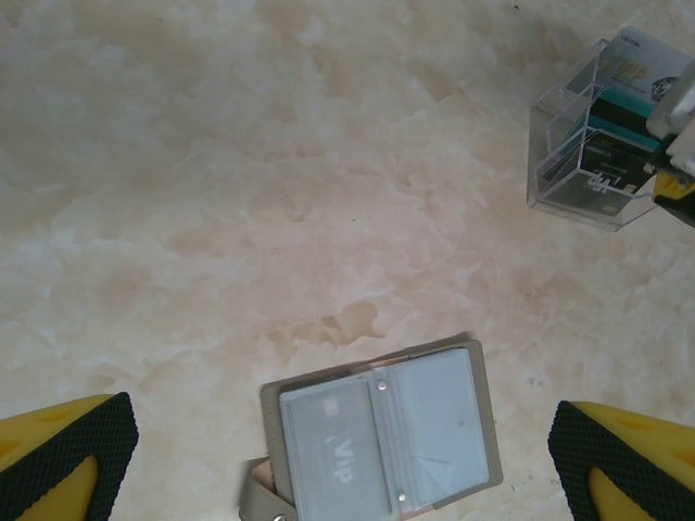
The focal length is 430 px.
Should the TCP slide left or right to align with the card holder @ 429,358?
Should be right.
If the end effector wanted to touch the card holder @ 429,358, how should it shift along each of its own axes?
Move the gripper 59 millimetres to the right, 114 millimetres down and 165 millimetres forward.
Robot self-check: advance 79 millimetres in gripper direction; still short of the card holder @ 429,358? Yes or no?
Yes
